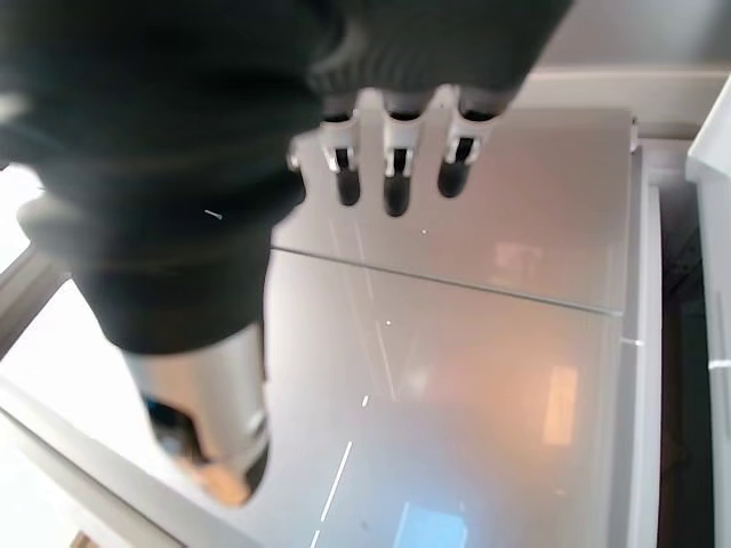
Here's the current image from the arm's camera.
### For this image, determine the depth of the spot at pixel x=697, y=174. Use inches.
The camera sees the spot at pixel x=697, y=174 at a depth of 21.9 inches.

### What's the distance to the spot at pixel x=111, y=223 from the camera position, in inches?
The spot at pixel x=111, y=223 sits 2.4 inches from the camera.

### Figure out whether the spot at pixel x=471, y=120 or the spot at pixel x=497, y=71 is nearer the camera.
Of the spot at pixel x=497, y=71 and the spot at pixel x=471, y=120, the one in front from the camera's view is the spot at pixel x=497, y=71.

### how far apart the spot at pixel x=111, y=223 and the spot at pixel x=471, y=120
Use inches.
distance from the spot at pixel x=111, y=223 to the spot at pixel x=471, y=120 is roughly 5.5 inches

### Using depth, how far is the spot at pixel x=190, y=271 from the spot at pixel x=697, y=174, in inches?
The real-world distance between the spot at pixel x=190, y=271 and the spot at pixel x=697, y=174 is approximately 30.5 inches.

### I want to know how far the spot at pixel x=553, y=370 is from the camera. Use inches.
Along the camera's viewing axis, the spot at pixel x=553, y=370 is 16.7 inches out.

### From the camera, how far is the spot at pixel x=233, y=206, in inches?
The z-distance from the camera to the spot at pixel x=233, y=206 is 2.6 inches.

